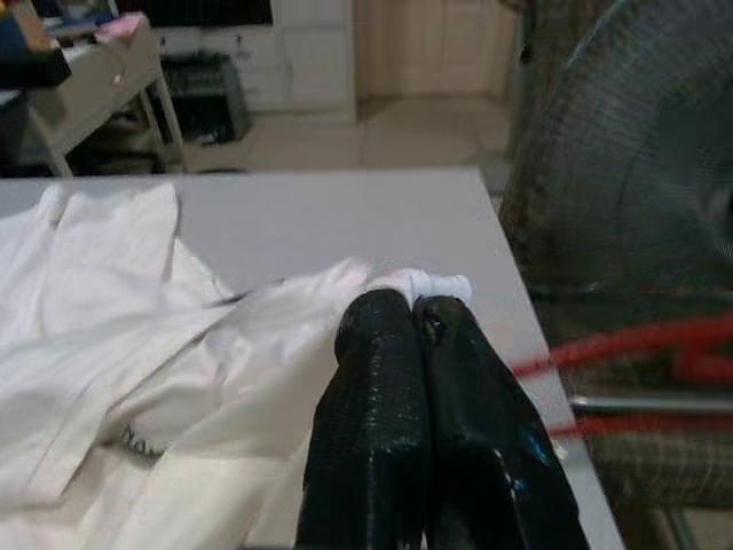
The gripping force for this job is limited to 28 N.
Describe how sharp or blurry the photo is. The photo is blurry overall, with soft edges and little fine detail.
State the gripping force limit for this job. 28 N
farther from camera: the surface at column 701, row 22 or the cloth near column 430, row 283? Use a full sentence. Of the surface at column 701, row 22 and the cloth near column 430, row 283, the more distant from the viewpoint is the surface at column 701, row 22.
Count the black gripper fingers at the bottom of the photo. Two
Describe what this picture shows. A black gripper holds part of a crumpled white cloth on a grey table, with a large fan to the right and a room with a desk and cabinets in the background.
